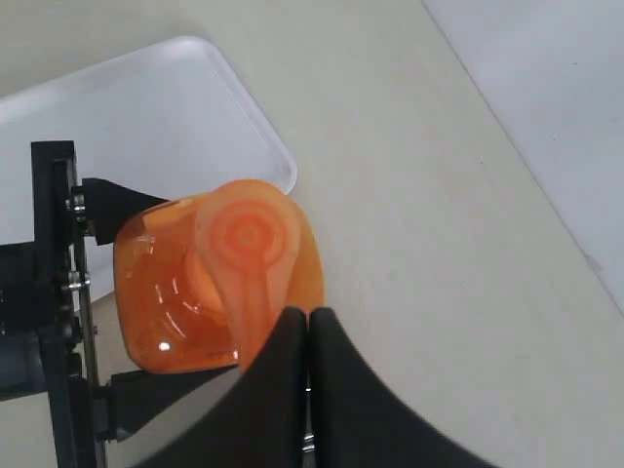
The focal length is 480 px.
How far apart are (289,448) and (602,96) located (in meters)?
0.479

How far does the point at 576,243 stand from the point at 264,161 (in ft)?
1.132

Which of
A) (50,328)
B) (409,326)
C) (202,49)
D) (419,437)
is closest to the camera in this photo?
(419,437)

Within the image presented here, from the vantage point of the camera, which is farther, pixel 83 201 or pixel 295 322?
pixel 83 201

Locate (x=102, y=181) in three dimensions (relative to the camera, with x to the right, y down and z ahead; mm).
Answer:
(-98, -14, 228)

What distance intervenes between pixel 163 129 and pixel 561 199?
41.4cm

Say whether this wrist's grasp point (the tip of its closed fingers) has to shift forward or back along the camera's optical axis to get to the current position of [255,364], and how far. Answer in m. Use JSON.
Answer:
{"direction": "back", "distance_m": 0.033}

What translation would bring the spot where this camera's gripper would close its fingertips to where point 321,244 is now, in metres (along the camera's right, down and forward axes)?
(0.010, -0.002, 0.315)

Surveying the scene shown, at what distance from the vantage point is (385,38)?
21.66 inches

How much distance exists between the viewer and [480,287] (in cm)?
46.3

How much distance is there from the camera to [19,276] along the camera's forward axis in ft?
0.691

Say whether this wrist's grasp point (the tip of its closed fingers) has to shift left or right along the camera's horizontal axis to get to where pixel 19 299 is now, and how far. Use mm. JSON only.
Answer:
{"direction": "left", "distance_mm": 124}

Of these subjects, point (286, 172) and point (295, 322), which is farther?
point (286, 172)

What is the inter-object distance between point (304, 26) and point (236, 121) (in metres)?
0.148

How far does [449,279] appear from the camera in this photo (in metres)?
0.458

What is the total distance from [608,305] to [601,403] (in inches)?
3.90

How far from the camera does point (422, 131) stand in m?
0.515

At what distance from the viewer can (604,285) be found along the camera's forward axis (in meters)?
0.505

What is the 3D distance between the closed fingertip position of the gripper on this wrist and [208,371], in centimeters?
14.6

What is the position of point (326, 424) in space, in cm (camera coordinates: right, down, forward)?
(0.2, 3.1, 6.9)

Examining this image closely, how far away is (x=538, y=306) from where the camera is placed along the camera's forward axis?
18.61 inches

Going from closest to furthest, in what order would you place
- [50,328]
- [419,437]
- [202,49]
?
[419,437]
[50,328]
[202,49]

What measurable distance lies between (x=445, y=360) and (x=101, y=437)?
0.296 m

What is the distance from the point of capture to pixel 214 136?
1.464 ft

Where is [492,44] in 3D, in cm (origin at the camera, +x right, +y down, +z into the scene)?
(19.6, -18.0, 52.2)

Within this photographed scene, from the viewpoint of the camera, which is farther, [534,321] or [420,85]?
[420,85]

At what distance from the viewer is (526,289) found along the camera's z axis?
0.477 metres
